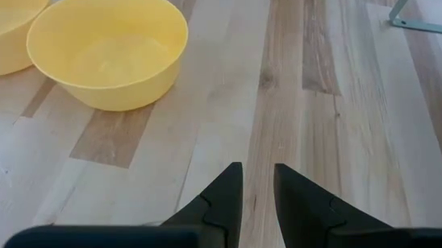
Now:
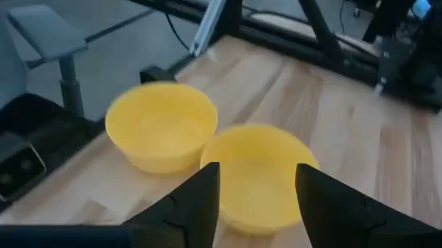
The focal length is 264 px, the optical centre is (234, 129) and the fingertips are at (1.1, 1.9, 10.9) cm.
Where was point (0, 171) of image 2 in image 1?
out of view
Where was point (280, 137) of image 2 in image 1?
out of view
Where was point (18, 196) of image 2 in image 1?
out of view
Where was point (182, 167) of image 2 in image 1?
[20, 67]
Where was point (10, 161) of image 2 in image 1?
out of view
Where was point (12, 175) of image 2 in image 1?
out of view
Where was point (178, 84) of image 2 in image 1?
out of view
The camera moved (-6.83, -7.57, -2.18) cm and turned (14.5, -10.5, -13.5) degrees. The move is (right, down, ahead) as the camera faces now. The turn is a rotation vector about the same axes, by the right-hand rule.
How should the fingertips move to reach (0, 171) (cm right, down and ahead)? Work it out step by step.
Match in image 1: out of view, so can't triangulate
Depth ≈ 22.3 cm
Right of the camera ≈ -20.1 cm
Down from the camera ≈ 3.5 cm
Offset = (right, down, depth) − fingertips = (-20.1, 3.5, 22.3) − (1.1, 1.9, 10.9) = (-21.2, 1.6, 11.4) cm
Between the fingers? no
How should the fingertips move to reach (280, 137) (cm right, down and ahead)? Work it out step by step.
Match in image 1: out of view, so can't triangulate
Depth ≈ 29.4 cm
Right of the camera = (x − centre x) × depth / focal length = (280 − 234) × 29.4 / 264 = 5.1 cm
Down from the camera = (y − centre y) × depth / focal length = (137 − 129) × 29.4 / 264 = 0.9 cm
Offset = (right, down, depth) − fingertips = (5.1, 0.9, 29.4) − (1.1, 1.9, 10.9) = (4.0, -1.0, 18.5) cm
Between the fingers? no
